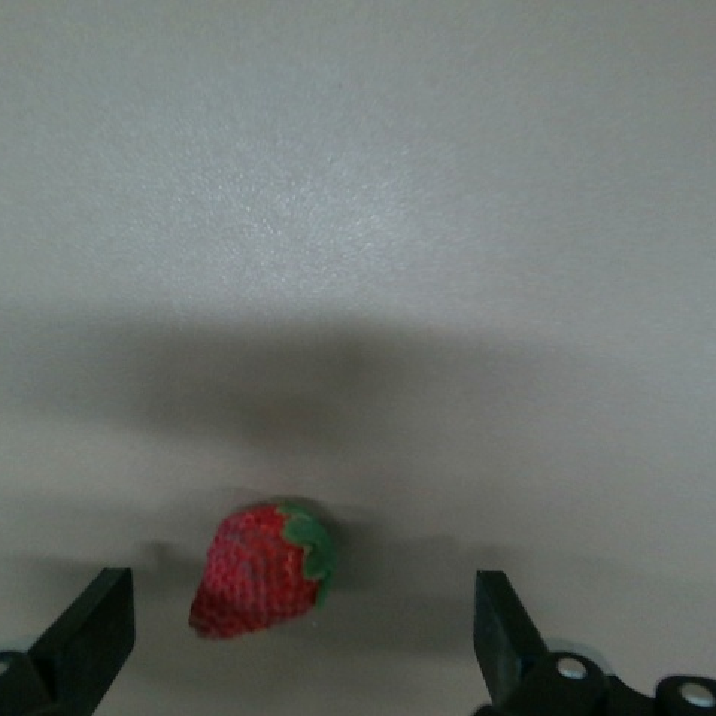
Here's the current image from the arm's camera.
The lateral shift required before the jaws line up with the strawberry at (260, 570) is 0.011 meters left.
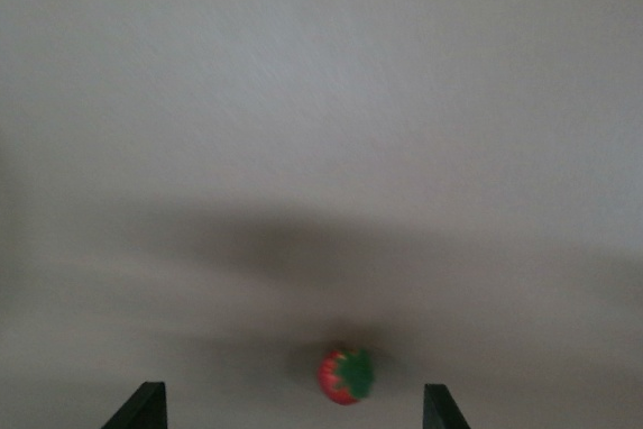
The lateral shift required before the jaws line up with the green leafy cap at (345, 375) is 0.022 meters right.
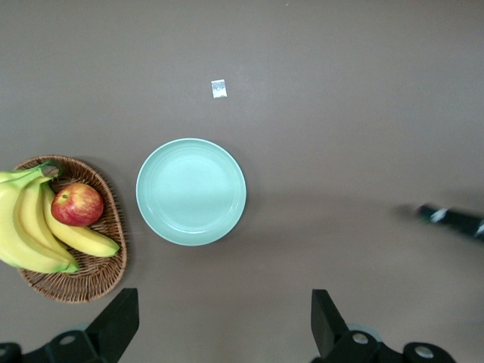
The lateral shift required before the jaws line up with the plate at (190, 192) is 0.089 meters left.
